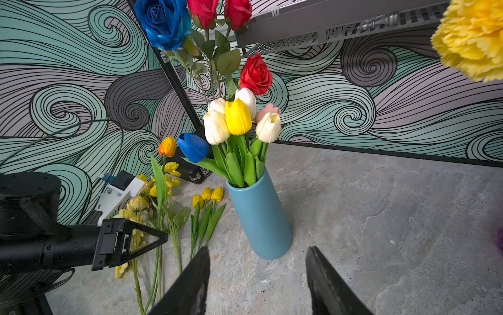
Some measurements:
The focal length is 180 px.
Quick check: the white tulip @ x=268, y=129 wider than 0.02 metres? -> Yep.
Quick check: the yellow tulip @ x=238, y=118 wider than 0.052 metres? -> Nope.
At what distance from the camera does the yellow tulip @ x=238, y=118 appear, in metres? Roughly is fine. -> I'd estimate 0.23 metres.
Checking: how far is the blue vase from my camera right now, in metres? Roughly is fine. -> It's 0.33 metres away.
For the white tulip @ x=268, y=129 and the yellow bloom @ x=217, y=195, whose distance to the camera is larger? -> The yellow bloom is farther.
